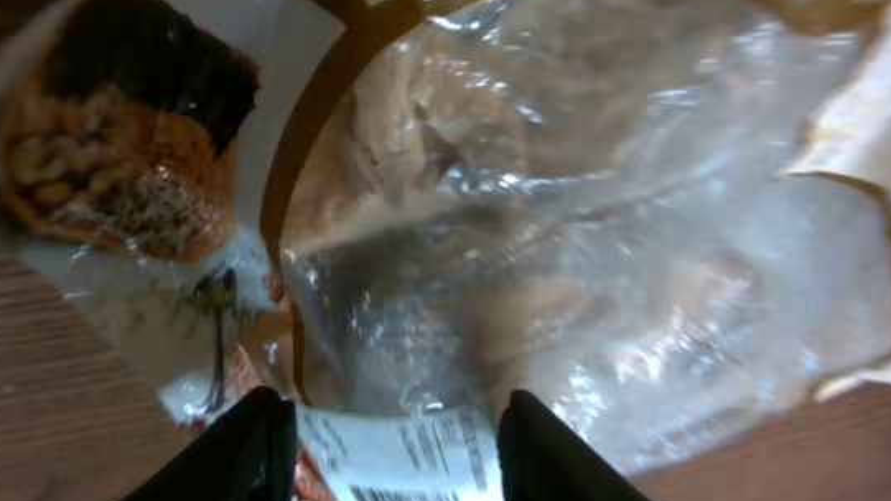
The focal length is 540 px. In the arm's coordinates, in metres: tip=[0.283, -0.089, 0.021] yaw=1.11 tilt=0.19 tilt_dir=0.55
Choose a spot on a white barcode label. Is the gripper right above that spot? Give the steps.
White barcode label: at (410, 468)
Where the gripper would land: (379, 412)
Error right in the image ~ 0.006 m
Error up in the image ~ -0.015 m
Image right, in the arm's axes = (cos(yaw), sin(yaw)) = (cos(1.11), sin(1.11)) = (0.445, 0.896)
Image up, in the arm's axes = (-sin(yaw), cos(yaw)) = (-0.896, 0.445)
Move = error right * image right + error up * image up = 0.006 * (0.445, 0.896) + (-0.015) * (-0.896, 0.445) = (0.016, -0.001) m
New position = tip + move = (0.283, -0.089) + (0.016, -0.001) = (0.299, -0.090) m
Distance to move = sqrt(0.016**2 + (-0.001)**2) = 0.016 m
Lined up (within 0.02 m)? 0.016 < 0.02, so yes
